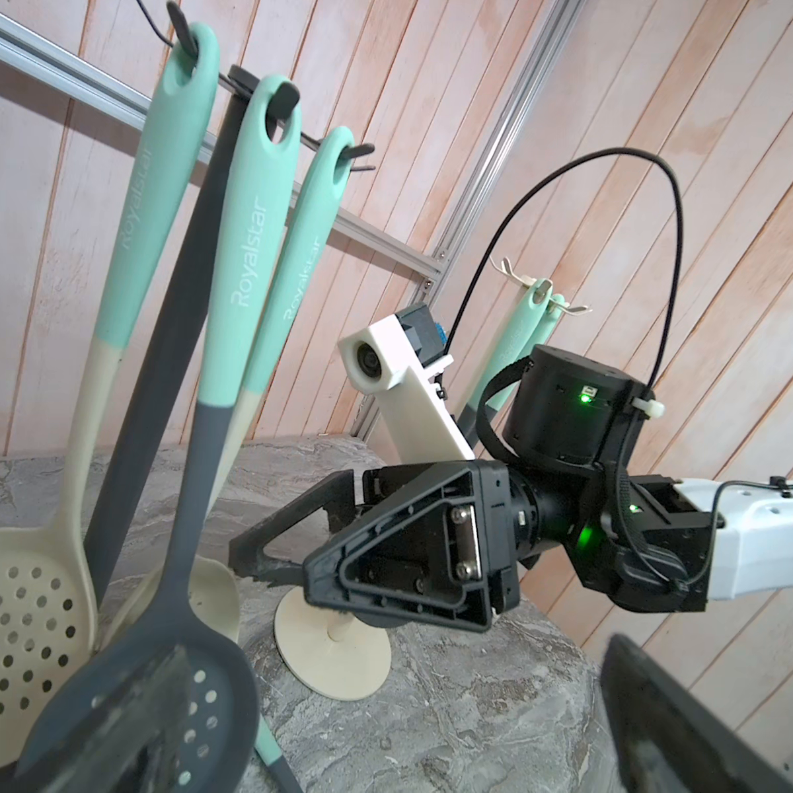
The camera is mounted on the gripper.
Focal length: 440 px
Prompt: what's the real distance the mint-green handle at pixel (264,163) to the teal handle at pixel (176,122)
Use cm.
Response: approx. 3.1 cm

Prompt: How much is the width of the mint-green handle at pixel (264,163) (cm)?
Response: approx. 2.0 cm

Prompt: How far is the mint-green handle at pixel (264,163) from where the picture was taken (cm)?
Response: approx. 14.8 cm

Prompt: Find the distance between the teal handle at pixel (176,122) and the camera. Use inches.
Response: approx. 5.8 in

